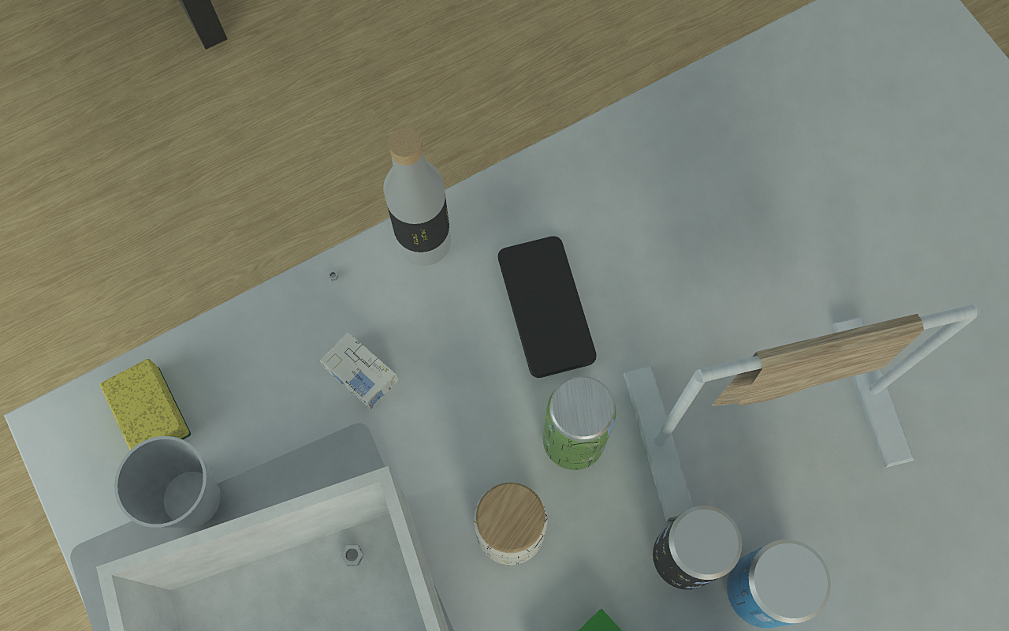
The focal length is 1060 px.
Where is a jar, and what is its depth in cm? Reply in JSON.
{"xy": [510, 523], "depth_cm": 98.4}
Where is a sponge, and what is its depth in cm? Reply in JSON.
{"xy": [143, 405], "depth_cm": 108.9}
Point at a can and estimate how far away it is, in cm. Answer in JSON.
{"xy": [697, 547], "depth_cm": 95.4}
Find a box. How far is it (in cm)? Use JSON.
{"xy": [359, 370], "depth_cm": 110.6}
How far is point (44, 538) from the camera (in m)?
1.739
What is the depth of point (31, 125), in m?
1.984
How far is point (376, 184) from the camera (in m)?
1.942
